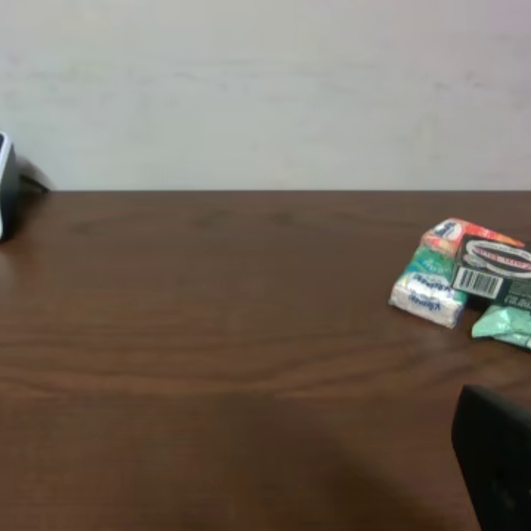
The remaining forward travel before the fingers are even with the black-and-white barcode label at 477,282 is 26.0 cm.
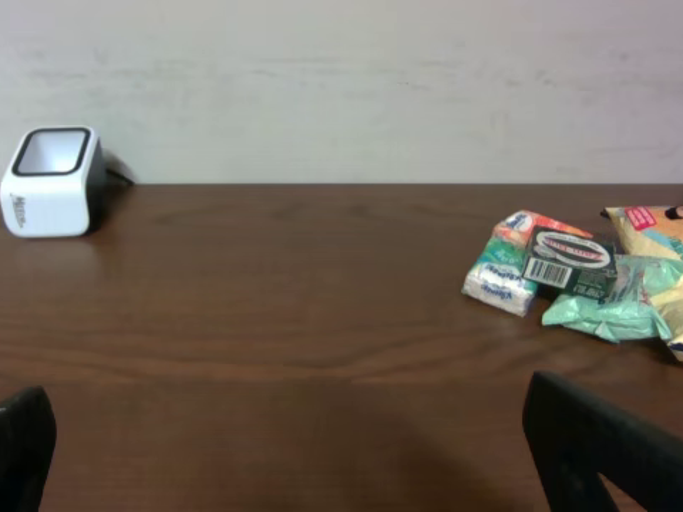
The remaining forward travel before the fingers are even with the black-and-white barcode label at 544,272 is 26.1 cm.
